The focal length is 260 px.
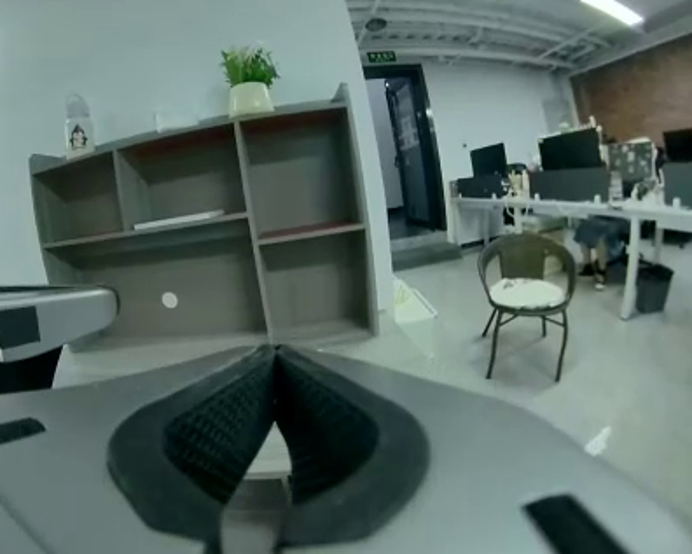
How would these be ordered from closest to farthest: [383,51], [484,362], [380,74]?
[484,362] → [383,51] → [380,74]

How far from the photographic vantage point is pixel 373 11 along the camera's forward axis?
5.298 feet

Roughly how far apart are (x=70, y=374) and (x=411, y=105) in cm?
406.7

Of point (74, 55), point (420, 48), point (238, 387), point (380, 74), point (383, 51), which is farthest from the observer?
point (380, 74)

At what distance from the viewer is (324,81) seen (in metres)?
0.566

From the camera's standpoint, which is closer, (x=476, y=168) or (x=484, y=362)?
(x=484, y=362)

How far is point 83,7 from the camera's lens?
27.4 cm

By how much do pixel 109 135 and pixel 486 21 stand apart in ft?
11.555

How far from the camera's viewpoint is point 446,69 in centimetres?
288.9

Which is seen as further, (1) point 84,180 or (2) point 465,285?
(2) point 465,285

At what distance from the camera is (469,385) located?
4.630ft

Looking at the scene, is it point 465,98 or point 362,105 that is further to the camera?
point 465,98

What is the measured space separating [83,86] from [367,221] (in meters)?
0.917

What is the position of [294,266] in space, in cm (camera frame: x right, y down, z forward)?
(-13.5, -2.6, 69.3)

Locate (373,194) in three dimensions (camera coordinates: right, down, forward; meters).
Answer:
(0.077, -0.212, 0.681)

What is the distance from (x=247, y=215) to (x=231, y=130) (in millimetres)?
206

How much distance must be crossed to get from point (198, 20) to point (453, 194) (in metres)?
3.447

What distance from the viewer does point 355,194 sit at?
60.4 cm

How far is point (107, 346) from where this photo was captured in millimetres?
572

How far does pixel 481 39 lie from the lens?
2.487 meters

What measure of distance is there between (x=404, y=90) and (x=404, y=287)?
10.343 feet

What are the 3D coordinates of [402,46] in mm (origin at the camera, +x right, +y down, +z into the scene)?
(849, -2645, 2456)

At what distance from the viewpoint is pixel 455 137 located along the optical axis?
3.180 metres
